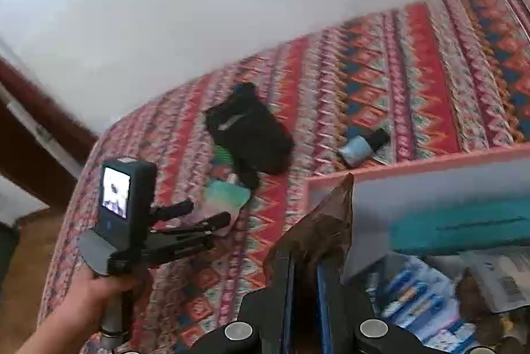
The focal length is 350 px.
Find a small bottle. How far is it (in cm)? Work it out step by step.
Position in the image: (362, 148)
Edges: (342, 162), (385, 129)
Size in the image = √((385 - 342)² + (162 - 129)²) = 54 px
Physical size ≈ 6.5 cm
Depth = focal length × physical size / size in the image = 350 × 6.5 / 54 = 42.1 cm
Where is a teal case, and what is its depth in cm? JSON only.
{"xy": [527, 221], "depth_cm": 24.1}
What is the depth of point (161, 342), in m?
0.404
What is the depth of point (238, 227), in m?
0.449
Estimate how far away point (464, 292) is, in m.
0.224
